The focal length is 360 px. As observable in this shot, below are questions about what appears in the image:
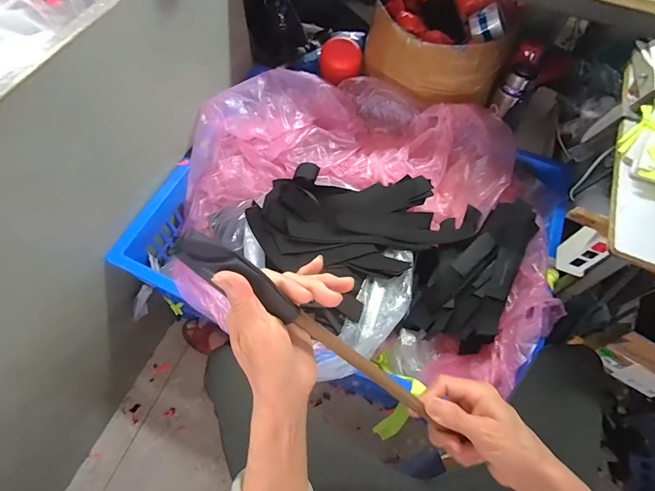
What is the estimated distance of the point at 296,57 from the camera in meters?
1.037

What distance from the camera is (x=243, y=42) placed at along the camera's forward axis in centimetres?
86.7

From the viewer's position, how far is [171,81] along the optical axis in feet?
2.452

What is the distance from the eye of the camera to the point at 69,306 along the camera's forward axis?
91.0cm

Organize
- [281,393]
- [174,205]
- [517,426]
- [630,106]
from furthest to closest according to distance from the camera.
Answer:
[174,205] → [630,106] → [517,426] → [281,393]

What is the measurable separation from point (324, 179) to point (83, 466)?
902 mm

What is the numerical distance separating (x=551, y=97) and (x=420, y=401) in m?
1.027

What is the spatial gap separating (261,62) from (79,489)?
1.215 m

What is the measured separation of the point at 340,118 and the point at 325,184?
7.88 inches

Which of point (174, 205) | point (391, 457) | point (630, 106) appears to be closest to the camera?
point (630, 106)

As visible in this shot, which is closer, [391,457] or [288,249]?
[288,249]

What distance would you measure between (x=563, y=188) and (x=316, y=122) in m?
0.590

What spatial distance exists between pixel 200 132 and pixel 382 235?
457 millimetres

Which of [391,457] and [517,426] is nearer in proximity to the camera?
[517,426]

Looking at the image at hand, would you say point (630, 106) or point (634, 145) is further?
point (630, 106)

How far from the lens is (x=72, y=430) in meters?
0.850

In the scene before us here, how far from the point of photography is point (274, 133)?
0.873 metres

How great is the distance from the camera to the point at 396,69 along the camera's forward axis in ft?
2.836

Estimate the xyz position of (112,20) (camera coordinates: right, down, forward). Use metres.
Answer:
(-0.322, -0.338, 0.554)

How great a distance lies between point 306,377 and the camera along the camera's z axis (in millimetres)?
296

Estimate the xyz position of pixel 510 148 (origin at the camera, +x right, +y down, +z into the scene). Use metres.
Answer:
(0.423, -0.223, 0.840)

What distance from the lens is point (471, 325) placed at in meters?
0.739

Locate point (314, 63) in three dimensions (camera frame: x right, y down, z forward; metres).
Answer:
(-0.035, -0.492, 0.992)
